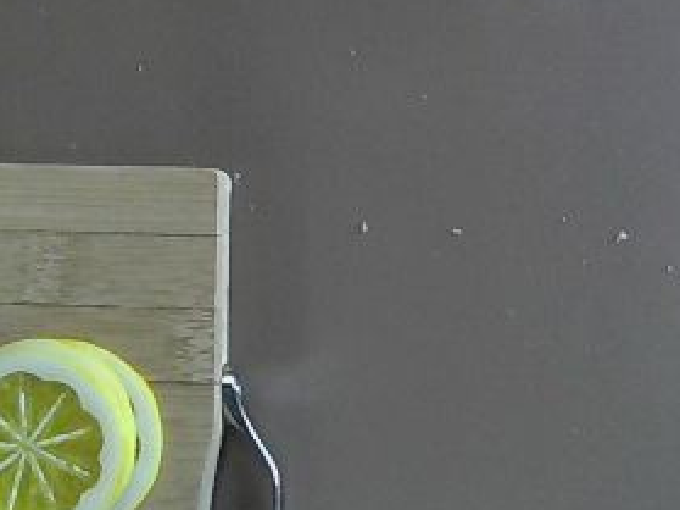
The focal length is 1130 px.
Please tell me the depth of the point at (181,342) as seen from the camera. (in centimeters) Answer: 34.5 centimeters.
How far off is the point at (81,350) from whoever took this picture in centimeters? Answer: 33.9 centimeters.
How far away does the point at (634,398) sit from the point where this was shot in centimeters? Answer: 35.2 centimeters.
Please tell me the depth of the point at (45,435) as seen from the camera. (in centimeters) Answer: 33.5 centimeters.
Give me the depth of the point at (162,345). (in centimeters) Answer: 34.5 centimeters.
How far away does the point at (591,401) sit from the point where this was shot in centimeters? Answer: 35.3 centimeters.
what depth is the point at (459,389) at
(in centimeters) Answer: 35.6 centimeters.
